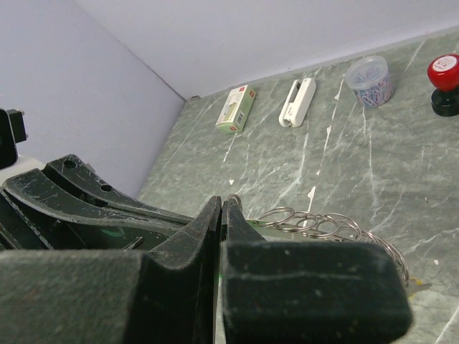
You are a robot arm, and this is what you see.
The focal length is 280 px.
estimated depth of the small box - 62.8 centimetres.
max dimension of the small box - 12.0 centimetres.
